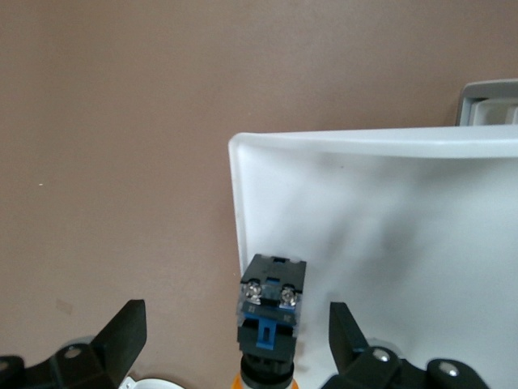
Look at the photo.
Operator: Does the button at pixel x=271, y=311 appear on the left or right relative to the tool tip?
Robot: right
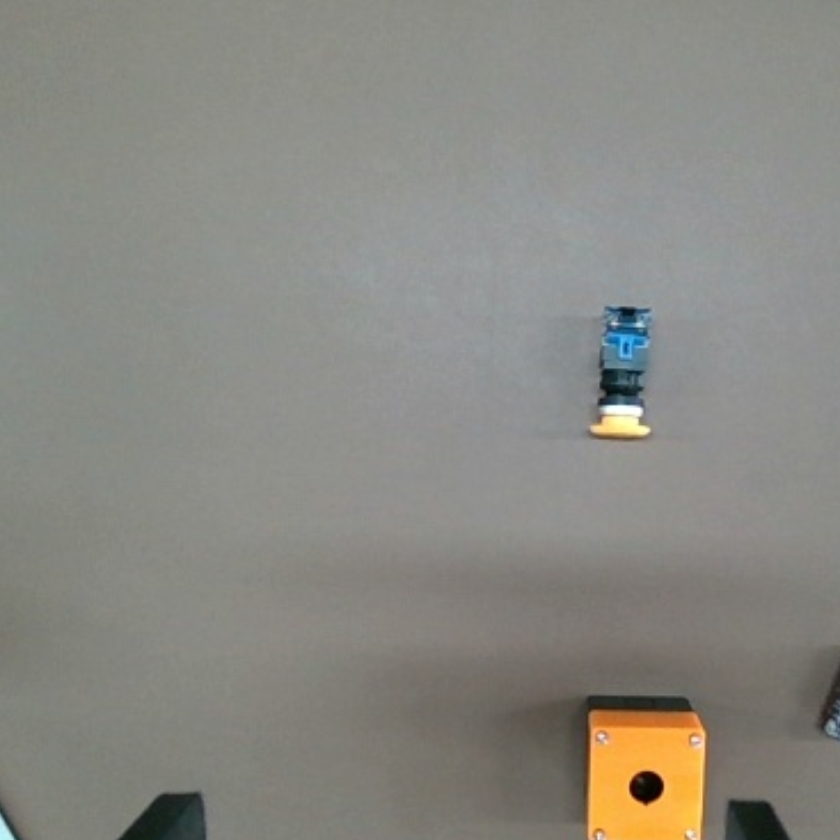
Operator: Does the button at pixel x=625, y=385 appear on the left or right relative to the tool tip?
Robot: right
